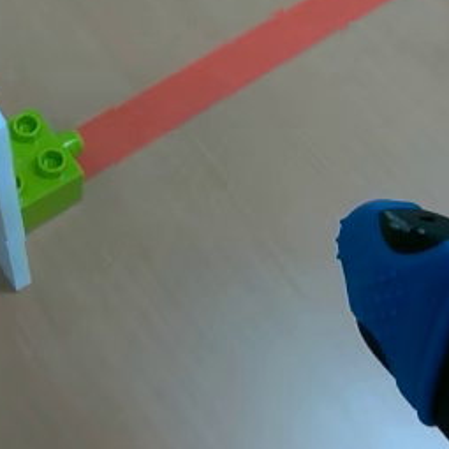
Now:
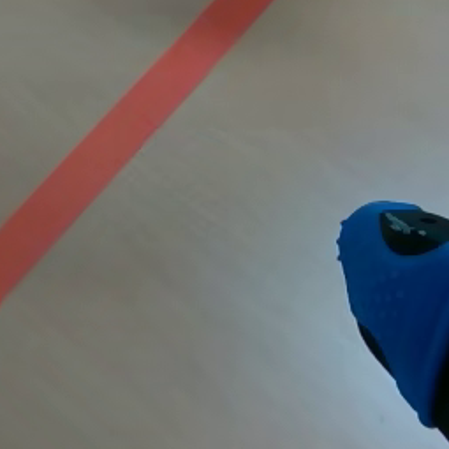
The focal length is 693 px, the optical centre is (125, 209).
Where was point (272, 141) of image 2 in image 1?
[220, 214]
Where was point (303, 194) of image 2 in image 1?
[234, 278]
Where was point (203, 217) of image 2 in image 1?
[124, 272]
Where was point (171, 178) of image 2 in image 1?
[105, 223]
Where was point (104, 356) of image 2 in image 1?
out of view
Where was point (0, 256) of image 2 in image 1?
out of view
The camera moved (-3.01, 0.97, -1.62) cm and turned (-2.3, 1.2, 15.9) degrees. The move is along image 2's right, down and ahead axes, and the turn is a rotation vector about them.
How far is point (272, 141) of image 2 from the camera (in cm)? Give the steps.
Match in image 1: (220, 214)
Lens distortion: small
With the camera's turn undone = (220, 214) rotated by (2.3, -1.2, -15.9) degrees = (199, 162)
Parallax in x = 199 − 272 = -73 px
Pixels from centre = 199 − 125 = 74 px
Depth = (focal length × move right − pixels from centre × move ahead) ÷ parallax = (693 × (-3.01) − 74 × (-1.62)) ÷ (-73) = (-2085.93 − (-119.88)) ÷ (-73) = -1966.05 ÷ (-73) = 26.9 cm
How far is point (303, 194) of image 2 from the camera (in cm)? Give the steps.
Match in image 1: (234, 278)
Lens distortion: small
With the camera's turn undone = (234, 278) rotated by (2.3, -1.2, -15.9) degrees = (230, 220)
Parallax in x = 230 − 303 = -73 px
Pixels from centre = 230 − 125 = 105 px
Depth = (focal length × move right − pixels from centre × move ahead) ÷ parallax = (693 × (-3.01) − 105 × (-1.62)) ÷ (-73) = (-2085.93 − (-170.1)) ÷ (-73) = -1915.83 ÷ (-73) = 26.2 cm
